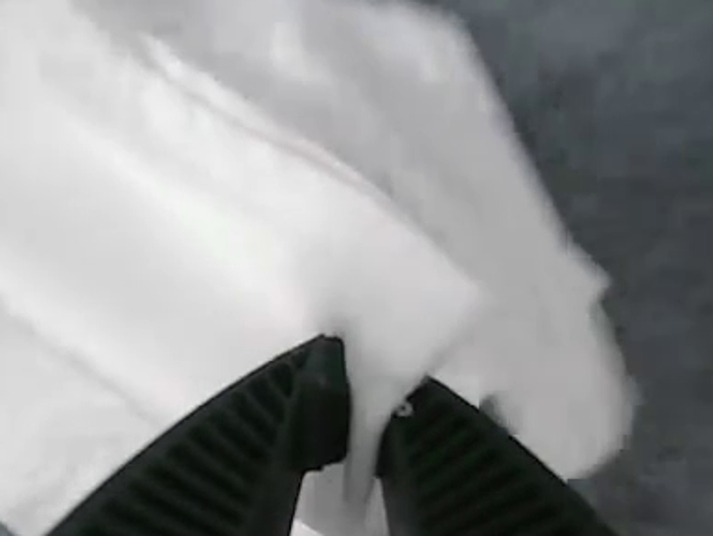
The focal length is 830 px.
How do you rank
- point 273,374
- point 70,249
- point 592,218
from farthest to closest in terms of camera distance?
point 592,218, point 70,249, point 273,374

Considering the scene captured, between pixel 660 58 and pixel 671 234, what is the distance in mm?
41

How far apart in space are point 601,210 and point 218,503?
126mm

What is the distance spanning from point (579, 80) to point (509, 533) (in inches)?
4.75

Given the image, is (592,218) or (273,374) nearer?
(273,374)

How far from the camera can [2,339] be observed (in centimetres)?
16.8

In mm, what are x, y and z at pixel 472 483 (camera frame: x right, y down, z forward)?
(14, 26, 102)

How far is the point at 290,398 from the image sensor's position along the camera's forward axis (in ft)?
0.389

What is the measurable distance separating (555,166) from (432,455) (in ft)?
0.328

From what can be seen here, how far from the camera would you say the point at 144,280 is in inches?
6.36

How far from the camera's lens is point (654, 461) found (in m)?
0.205

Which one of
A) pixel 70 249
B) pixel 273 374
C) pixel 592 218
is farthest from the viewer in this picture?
pixel 592 218

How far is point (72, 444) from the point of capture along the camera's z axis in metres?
0.169

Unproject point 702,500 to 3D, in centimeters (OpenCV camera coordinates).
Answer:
(8.7, 5.8, 20.8)

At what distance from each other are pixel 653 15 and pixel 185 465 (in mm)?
142

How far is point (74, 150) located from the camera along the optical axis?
0.159 m

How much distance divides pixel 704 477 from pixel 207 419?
147 millimetres

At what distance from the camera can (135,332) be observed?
16.3 cm

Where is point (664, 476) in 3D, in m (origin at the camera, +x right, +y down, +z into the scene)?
(0.077, 0.052, 0.206)

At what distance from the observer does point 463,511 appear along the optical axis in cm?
9.7

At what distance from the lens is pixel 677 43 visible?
183 millimetres

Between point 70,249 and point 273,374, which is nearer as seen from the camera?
point 273,374
